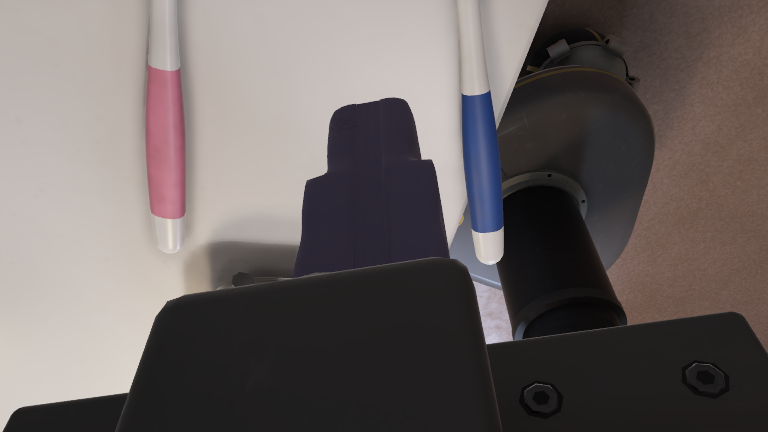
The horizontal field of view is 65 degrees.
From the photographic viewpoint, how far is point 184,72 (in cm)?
22.1

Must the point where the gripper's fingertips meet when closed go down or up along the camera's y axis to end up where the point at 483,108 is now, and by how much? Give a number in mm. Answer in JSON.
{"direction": "up", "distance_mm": 22}

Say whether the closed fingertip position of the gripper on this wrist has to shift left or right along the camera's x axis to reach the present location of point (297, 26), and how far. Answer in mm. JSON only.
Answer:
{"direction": "left", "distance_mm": 29}

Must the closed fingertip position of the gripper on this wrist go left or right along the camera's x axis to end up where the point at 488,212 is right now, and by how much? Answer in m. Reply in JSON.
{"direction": "right", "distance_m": 0.046}

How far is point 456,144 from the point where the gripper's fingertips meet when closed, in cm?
9.6

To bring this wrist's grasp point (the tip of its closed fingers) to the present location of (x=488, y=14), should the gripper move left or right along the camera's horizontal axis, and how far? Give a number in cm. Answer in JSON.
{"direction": "right", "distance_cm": 3.8}

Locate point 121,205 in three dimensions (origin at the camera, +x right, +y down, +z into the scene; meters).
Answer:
(-0.115, -0.005, 0.262)

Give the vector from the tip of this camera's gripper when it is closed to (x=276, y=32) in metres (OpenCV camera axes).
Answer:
(-0.037, -0.047, 0.055)

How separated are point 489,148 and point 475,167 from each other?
0.010 metres

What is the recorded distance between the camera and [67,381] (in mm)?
349

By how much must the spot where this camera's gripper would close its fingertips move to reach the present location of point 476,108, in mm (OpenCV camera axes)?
(36, -22, 68)

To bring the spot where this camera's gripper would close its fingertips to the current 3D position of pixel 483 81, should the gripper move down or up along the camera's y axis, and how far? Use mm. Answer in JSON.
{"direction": "up", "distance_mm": 31}

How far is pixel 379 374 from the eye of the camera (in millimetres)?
47

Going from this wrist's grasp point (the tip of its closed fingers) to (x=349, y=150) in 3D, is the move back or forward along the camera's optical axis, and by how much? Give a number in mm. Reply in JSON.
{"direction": "back", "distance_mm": 25}

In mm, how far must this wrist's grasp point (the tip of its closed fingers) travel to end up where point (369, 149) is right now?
26

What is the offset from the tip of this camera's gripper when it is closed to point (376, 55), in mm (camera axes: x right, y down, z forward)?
(-1, -41, 62)

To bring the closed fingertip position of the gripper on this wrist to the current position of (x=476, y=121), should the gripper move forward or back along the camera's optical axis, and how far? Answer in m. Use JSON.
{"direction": "forward", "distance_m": 0.071}

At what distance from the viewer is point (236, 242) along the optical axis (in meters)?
0.279

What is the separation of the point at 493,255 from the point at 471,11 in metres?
0.118
